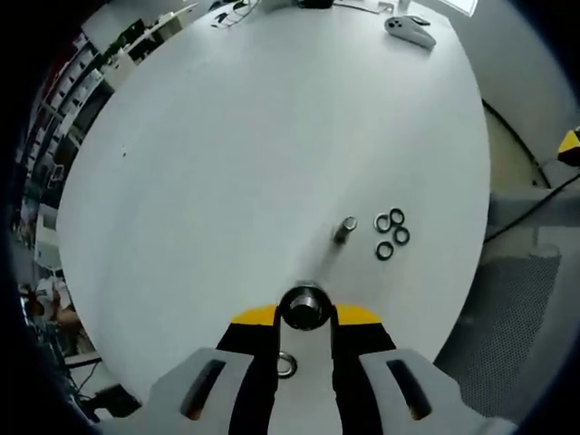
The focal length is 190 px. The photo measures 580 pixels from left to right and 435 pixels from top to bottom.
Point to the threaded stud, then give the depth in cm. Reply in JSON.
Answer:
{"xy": [345, 230], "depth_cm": 13.3}

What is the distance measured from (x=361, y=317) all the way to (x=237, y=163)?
19.4cm

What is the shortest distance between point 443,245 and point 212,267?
25.1cm

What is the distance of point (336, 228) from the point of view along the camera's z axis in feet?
0.594

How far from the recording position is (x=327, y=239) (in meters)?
0.180

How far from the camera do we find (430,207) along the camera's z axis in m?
0.177

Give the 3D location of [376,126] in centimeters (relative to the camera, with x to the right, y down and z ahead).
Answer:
(9.0, -11.5, 20.1)

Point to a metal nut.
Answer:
(305,306)

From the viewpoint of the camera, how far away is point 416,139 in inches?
7.65

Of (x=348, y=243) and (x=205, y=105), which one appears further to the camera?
(x=205, y=105)

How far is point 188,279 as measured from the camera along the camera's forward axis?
0.182 metres

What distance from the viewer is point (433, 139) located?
193 mm

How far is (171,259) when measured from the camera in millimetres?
188

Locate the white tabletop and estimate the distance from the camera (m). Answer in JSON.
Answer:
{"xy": [227, 163], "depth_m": 0.204}

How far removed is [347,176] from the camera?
19.1cm

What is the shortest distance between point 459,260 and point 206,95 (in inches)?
16.83

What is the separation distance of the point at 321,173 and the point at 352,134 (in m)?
0.064

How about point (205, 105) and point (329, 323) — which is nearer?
point (329, 323)

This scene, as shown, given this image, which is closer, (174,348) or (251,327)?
(251,327)

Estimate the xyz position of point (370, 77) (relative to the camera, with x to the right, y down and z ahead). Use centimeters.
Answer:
(10.5, -22.1, 22.0)
